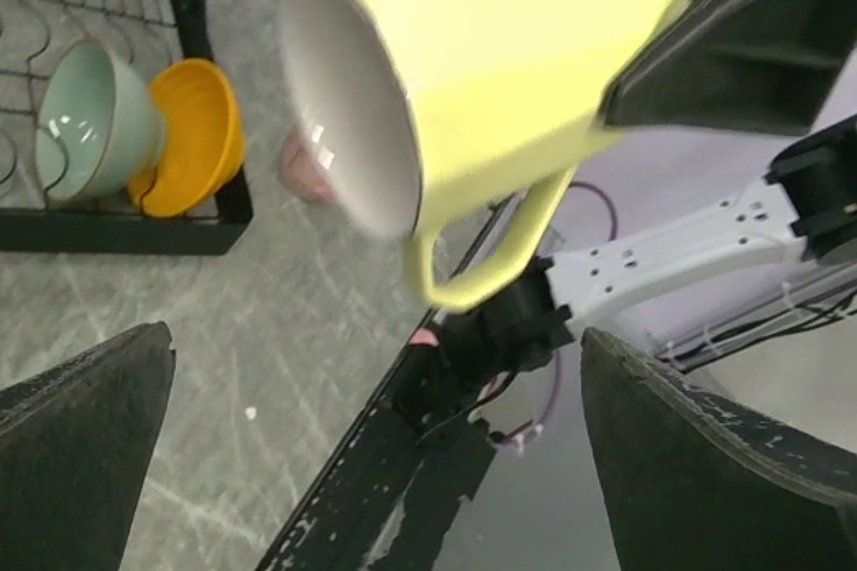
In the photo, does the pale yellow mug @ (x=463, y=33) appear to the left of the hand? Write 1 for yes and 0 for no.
0
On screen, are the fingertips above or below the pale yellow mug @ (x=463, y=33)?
below
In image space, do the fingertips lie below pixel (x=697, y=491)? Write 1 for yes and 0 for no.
0
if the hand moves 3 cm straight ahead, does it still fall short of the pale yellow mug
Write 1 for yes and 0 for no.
1
